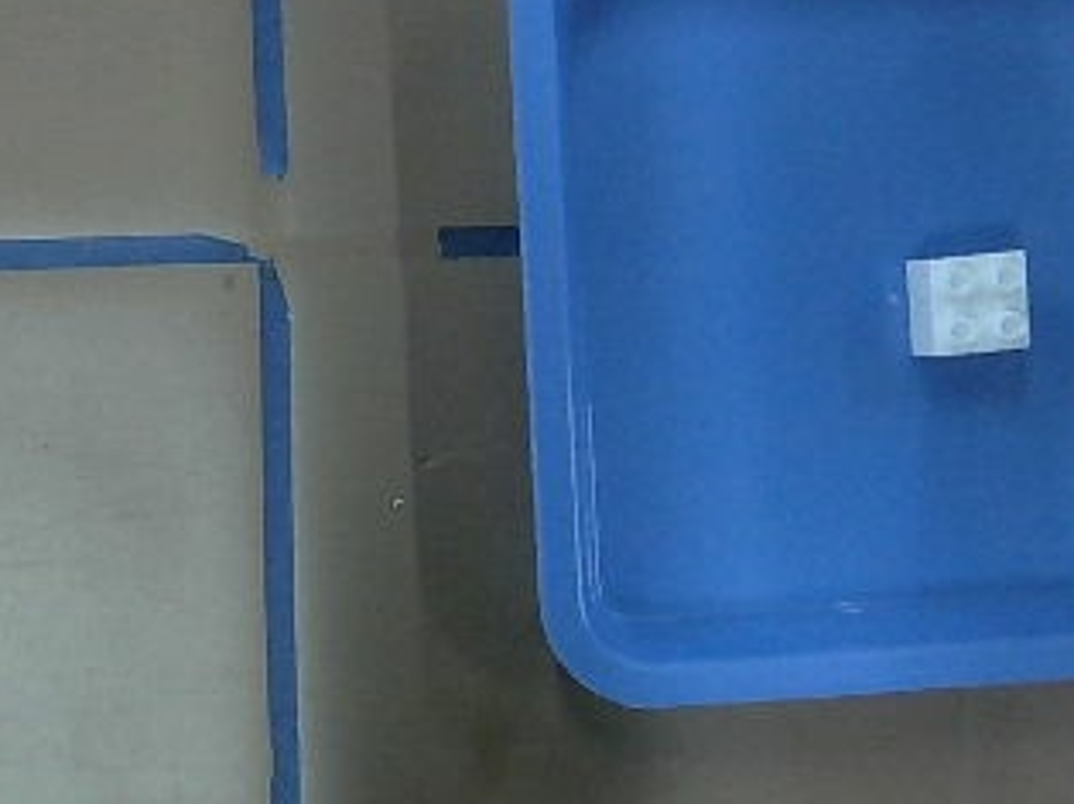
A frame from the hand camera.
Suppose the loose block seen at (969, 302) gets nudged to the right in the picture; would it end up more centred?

no

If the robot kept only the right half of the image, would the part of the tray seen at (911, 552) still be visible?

yes

